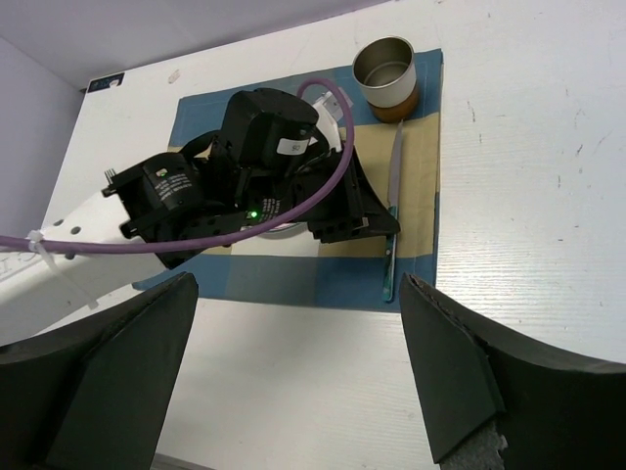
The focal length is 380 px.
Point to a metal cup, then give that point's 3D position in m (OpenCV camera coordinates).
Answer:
(383,63), at (0.094, -0.237, 0.508)

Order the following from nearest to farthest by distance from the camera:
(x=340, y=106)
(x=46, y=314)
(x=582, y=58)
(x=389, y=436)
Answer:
(x=46, y=314), (x=340, y=106), (x=389, y=436), (x=582, y=58)

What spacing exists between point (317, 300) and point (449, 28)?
0.429 meters

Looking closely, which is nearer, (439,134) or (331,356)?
(331,356)

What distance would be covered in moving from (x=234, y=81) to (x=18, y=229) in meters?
0.551

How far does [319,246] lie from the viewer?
0.514 m

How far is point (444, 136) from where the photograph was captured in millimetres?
496

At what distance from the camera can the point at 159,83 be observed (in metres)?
0.772

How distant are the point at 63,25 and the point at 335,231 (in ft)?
2.412

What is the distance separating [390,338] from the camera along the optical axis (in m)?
0.443

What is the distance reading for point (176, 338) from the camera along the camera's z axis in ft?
0.424

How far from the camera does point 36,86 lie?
0.836 metres

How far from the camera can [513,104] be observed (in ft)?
1.555

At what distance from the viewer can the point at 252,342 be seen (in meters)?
0.511

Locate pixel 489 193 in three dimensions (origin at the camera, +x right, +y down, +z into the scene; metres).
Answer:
(0.209, -0.056, 0.452)

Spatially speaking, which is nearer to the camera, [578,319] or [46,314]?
[46,314]

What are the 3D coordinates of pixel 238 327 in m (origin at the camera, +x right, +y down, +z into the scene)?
(-0.103, 0.119, 0.526)

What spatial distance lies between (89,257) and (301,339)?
28.3 centimetres
